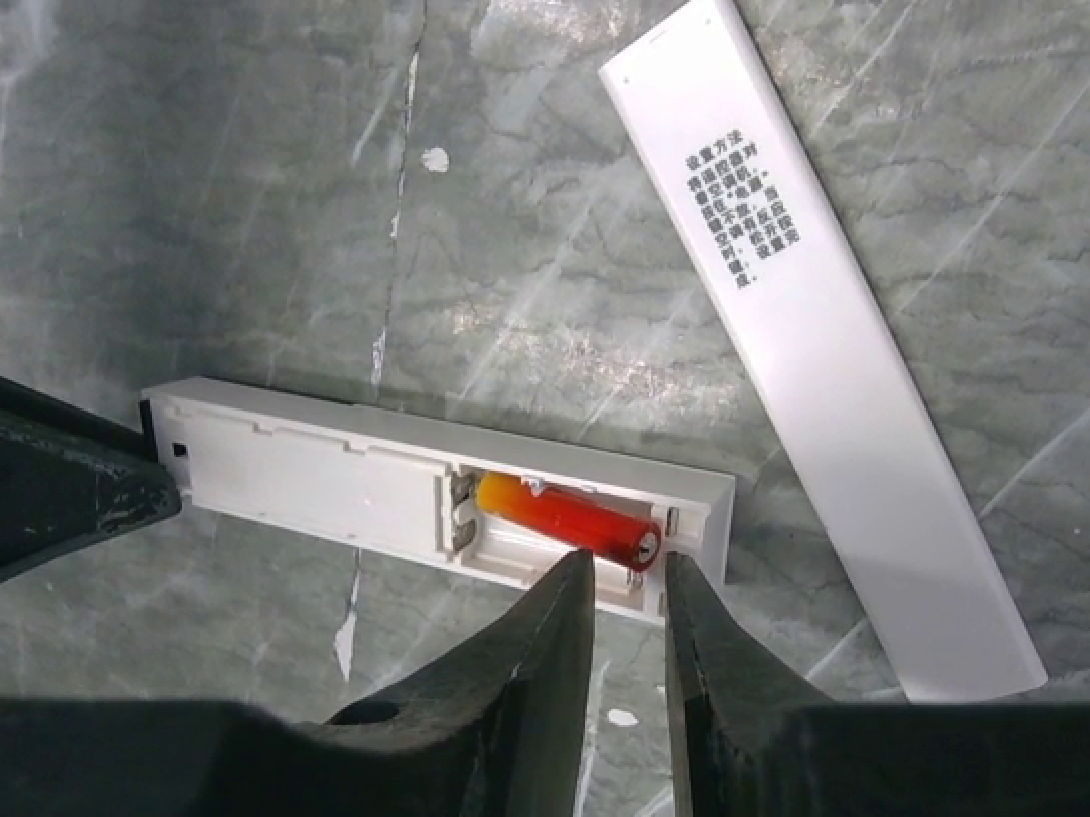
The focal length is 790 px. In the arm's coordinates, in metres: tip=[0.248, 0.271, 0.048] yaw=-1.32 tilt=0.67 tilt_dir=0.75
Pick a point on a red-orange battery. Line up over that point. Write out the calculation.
Red-orange battery: pixel (622, 537)
Going straight down, the gripper lands at: (633, 565)
Error right in the picture ≈ -0.003 m
Error up in the picture ≈ 0.005 m
Picture right, in the arm's axes = (cos(yaw), sin(yaw)) = (cos(-1.32), sin(-1.32)) = (0.248, -0.969)
Picture up, in the arm's axes = (-sin(yaw), cos(yaw)) = (0.969, 0.248)
Move = error right × picture right + error up × picture up = -0.003 × (0.248, -0.969) + 0.005 × (0.969, 0.248) = (0.004, 0.004) m
Goal = tip + move = (0.248, 0.271) + (0.004, 0.004) = (0.252, 0.275) m
Distance to move = √(0.004² + 0.004²) = 0.006 m
Lined up before the move (within 0.02 m)? 0.006 < 0.02, so yes
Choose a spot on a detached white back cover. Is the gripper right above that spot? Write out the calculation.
Detached white back cover: pixel (696, 101)
Going straight down, the gripper lands at: (633, 565)
Error right in the picture ≈ 0.003 m
Error up in the picture ≈ 0.085 m
Picture right, in the arm's axes = (cos(yaw), sin(yaw)) = (cos(-1.32), sin(-1.32)) = (0.248, -0.969)
Picture up, in the arm's axes = (-sin(yaw), cos(yaw)) = (0.969, 0.248)
Move = error right × picture right + error up × picture up = 0.003 × (0.248, -0.969) + 0.085 × (0.969, 0.248) = (0.083, 0.018) m
Goal = tip + move = (0.248, 0.271) + (0.083, 0.018) = (0.331, 0.289) m
Distance to move = √(0.083² + 0.018²) = 0.085 m
Lined up (within 0.02 m)? 0.085 ≥ 0.02, so no
